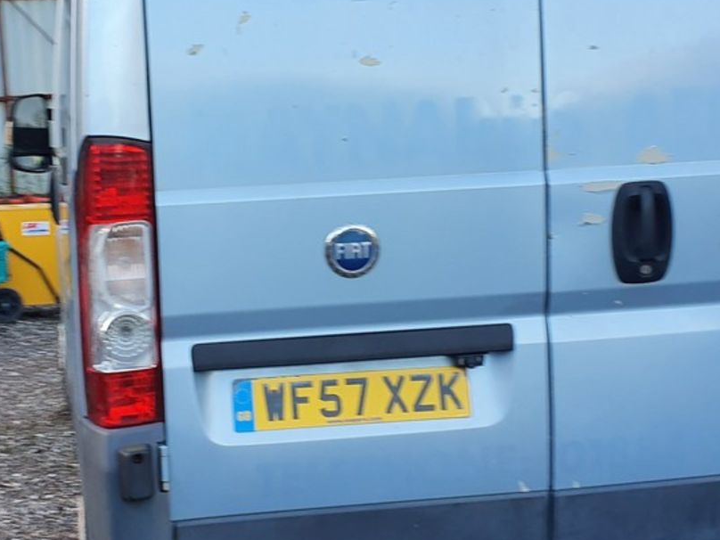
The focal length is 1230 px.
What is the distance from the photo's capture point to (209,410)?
2874mm

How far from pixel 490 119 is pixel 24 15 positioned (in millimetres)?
11973

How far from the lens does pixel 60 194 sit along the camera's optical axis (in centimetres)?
511

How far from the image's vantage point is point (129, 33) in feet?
8.91

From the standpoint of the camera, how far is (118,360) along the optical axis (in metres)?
2.78

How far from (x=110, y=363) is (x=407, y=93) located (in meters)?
0.94

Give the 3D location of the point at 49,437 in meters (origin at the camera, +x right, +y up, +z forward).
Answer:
(-1.66, -0.90, 6.44)

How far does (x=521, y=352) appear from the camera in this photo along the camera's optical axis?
3058 millimetres

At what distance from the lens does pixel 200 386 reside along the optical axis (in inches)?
113

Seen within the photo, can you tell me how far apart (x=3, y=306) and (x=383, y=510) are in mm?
7896

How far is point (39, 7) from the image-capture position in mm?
13906

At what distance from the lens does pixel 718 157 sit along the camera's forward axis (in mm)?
3121

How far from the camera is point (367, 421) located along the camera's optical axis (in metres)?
2.96

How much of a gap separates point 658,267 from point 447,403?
0.62 meters

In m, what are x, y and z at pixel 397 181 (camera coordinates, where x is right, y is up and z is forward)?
(0.08, 0.21, 2.91)

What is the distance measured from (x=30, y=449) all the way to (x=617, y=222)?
4029 mm

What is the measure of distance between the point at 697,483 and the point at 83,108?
5.86 feet

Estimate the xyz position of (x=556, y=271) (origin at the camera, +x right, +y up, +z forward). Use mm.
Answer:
(468, -2, 3057)
